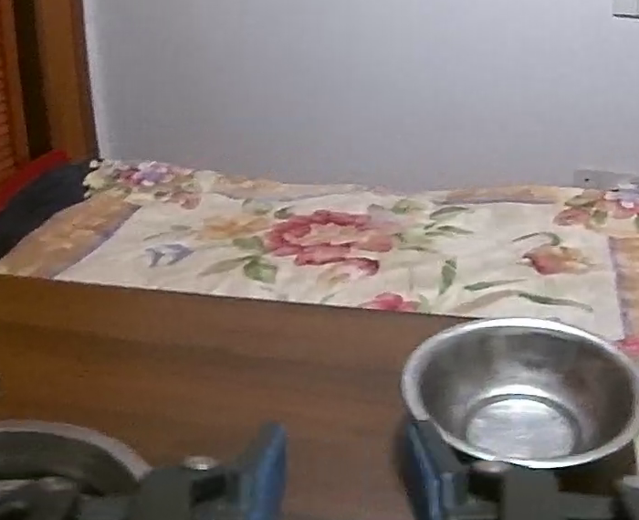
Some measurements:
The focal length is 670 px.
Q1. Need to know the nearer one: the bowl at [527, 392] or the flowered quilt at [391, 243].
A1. Closer: the bowl

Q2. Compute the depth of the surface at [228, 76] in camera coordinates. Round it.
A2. It's roughly 8 ft from the lens.

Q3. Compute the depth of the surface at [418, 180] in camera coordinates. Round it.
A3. About 7 ft from the camera.

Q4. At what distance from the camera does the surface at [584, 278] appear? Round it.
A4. It's 4 ft away.

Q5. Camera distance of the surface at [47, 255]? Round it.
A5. The depth is 4 ft.

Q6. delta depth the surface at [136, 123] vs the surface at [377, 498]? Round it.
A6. 7 ft more distance.

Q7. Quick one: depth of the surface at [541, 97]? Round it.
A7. Around 7 ft.

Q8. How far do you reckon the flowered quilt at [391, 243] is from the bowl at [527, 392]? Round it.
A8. Around 3 ft, point to point.

